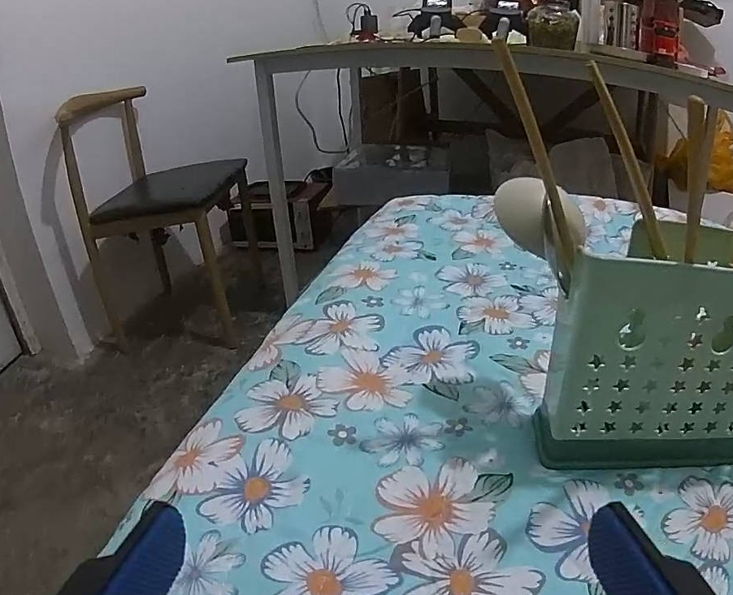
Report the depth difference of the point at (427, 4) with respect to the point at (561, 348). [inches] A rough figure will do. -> Approx. 40 inches.
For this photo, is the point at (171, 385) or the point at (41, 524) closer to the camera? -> The point at (41, 524).
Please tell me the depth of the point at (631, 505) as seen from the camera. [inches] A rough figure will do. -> Approx. 9 inches.
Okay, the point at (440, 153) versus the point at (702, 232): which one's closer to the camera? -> The point at (702, 232).
